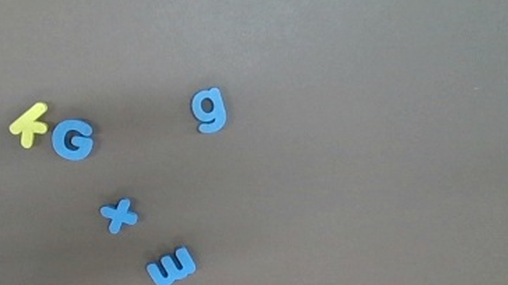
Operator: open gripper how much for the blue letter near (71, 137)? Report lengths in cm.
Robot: 3cm
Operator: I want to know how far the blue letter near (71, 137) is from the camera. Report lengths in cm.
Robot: 42cm
